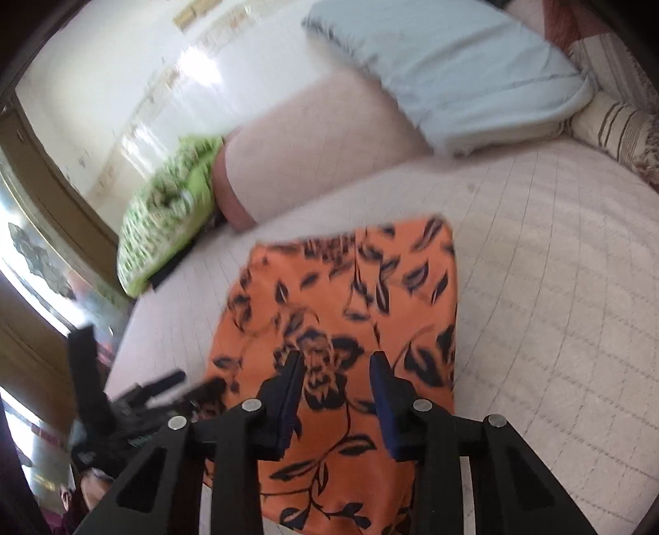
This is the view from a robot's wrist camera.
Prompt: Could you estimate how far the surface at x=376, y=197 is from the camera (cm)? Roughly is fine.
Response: 36cm

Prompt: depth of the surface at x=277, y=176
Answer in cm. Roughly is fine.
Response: 47cm

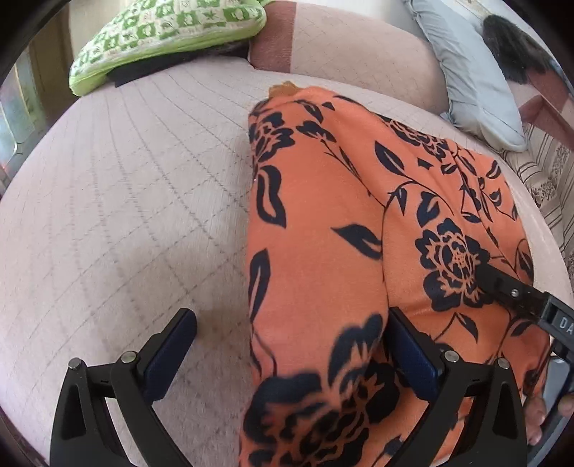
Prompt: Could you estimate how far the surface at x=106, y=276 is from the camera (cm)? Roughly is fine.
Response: 12cm

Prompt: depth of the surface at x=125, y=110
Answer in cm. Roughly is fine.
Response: 25cm

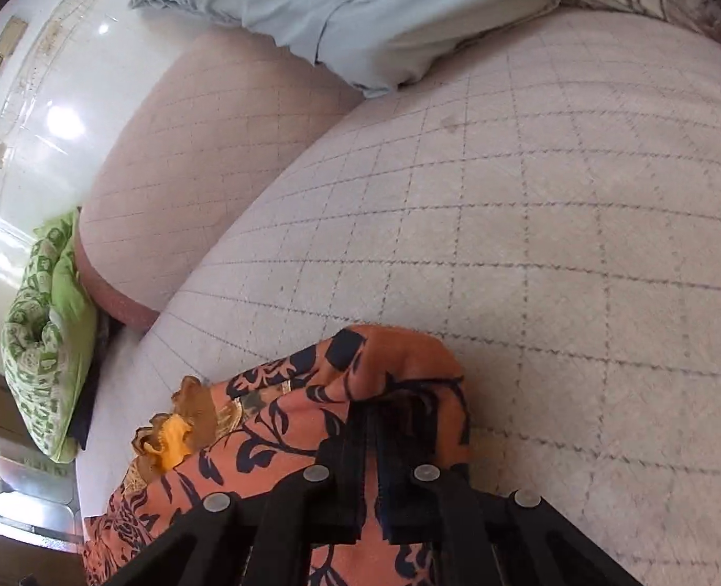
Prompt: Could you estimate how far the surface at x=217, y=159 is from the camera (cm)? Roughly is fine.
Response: 32cm

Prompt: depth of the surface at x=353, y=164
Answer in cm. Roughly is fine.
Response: 23cm

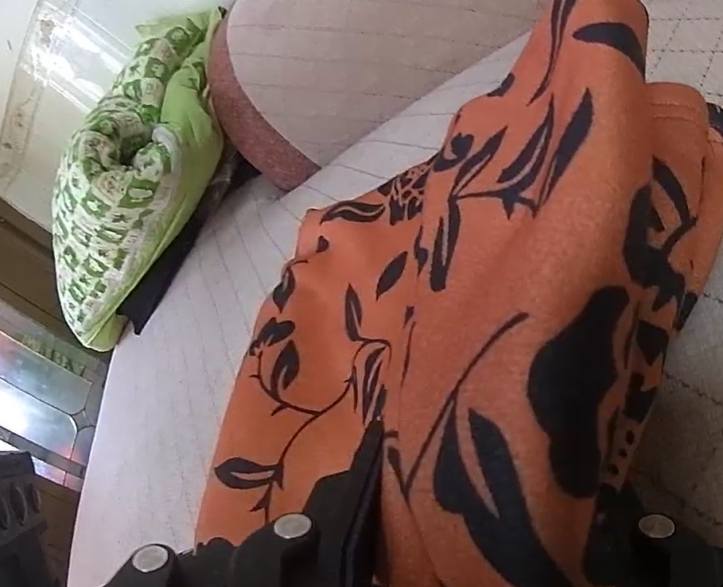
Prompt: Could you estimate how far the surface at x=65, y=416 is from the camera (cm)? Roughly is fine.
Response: 101cm

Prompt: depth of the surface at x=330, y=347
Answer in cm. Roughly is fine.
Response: 21cm

